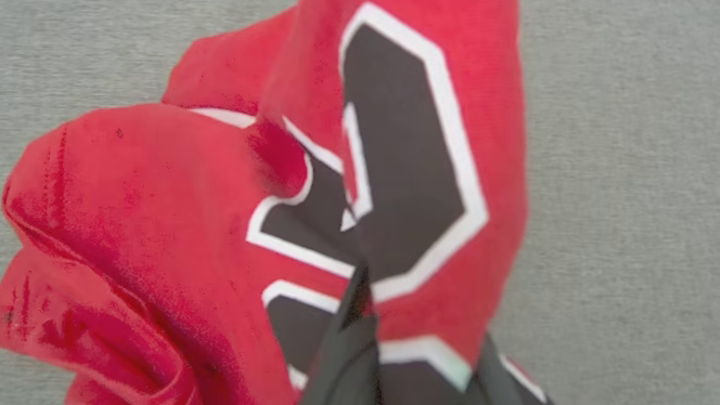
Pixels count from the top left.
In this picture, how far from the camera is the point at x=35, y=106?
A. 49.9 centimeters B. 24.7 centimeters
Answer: B.
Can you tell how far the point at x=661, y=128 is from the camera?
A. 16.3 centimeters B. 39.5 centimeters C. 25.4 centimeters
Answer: C.
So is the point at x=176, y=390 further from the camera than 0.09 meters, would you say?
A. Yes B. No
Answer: A.
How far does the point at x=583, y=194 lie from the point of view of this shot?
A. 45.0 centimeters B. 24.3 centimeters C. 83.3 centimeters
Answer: B.
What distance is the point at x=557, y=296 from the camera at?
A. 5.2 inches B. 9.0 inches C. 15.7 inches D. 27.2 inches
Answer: B.
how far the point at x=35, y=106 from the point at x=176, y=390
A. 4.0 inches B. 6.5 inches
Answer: B.
